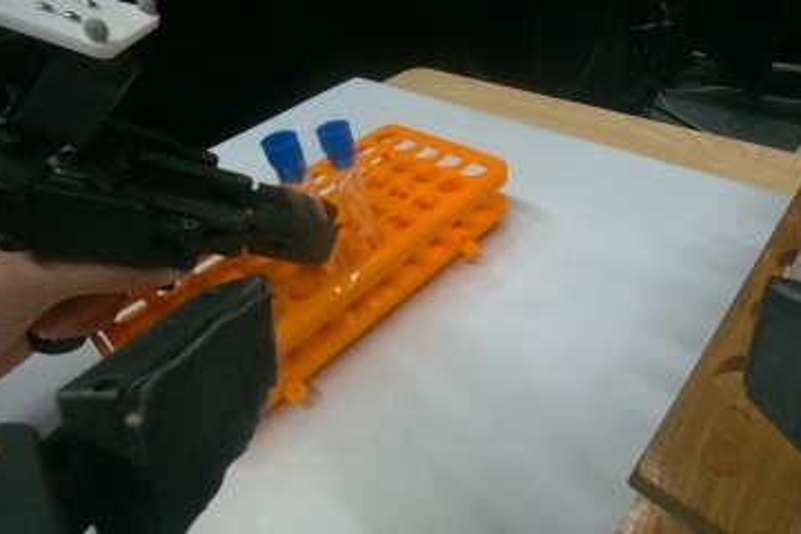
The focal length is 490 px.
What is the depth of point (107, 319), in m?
0.233
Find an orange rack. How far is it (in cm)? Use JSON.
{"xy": [434, 183], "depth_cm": 31.0}
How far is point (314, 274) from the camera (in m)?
0.257
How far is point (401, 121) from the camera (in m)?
0.493
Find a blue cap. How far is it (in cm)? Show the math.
Location: (281, 143)
Endpoints: (274, 132), (299, 182)
Apparent span = √((299 − 274)² + (182 − 132)²) = 56 px
Actual span ≈ 2.3 cm
Depth = focal length × actual span ÷ apparent span = 490 × 2.3 ÷ 56 = 20.1 cm
